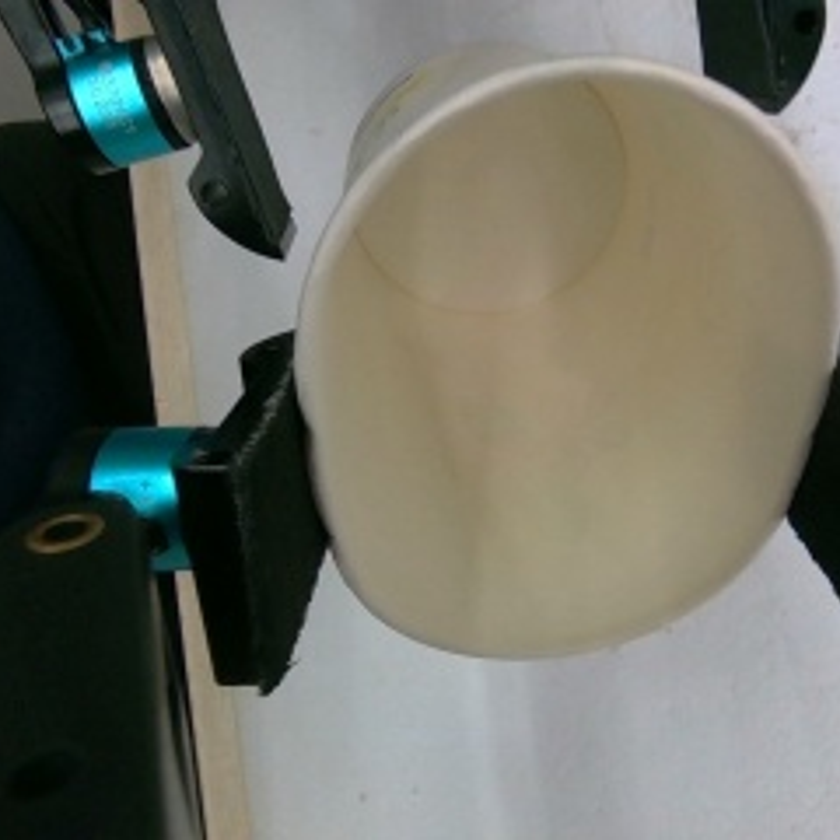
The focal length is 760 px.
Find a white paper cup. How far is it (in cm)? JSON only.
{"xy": [565, 337], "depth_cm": 13.3}
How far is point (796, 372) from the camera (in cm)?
9.2
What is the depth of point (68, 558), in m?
0.063
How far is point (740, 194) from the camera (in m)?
0.090
